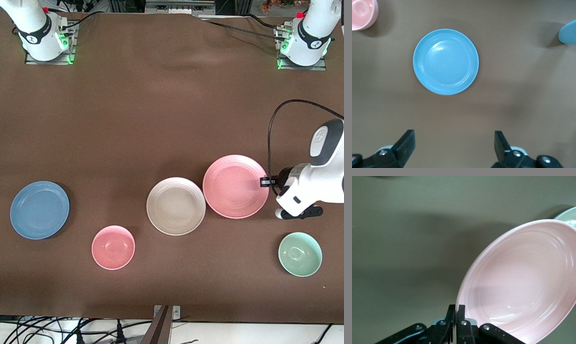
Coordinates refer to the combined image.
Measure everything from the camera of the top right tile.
the blue plate near (446, 62) left/right of gripper: left
the blue plate near (446, 62) depth along approach from the jaw tips: 28 centimeters
